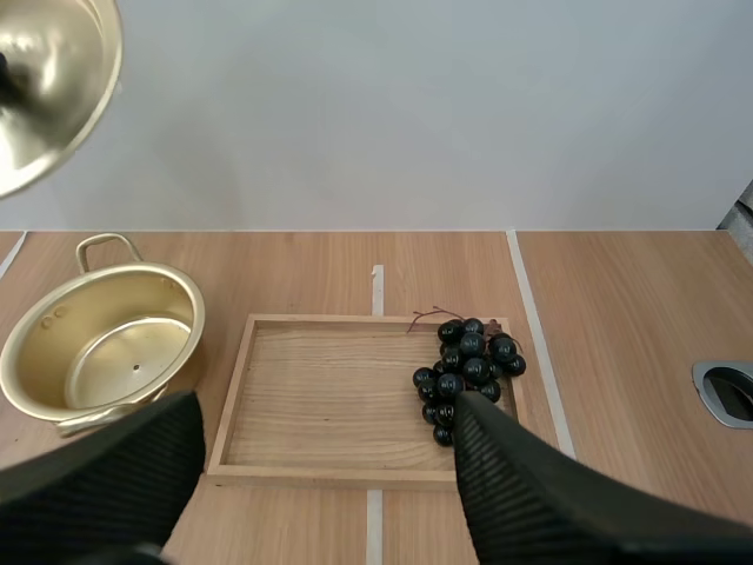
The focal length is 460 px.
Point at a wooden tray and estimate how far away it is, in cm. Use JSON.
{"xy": [322, 411], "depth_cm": 41.1}
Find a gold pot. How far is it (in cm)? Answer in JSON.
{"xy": [98, 350], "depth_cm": 44.9}
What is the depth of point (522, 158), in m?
0.495
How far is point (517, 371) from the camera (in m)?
0.401
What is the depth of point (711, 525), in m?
0.056
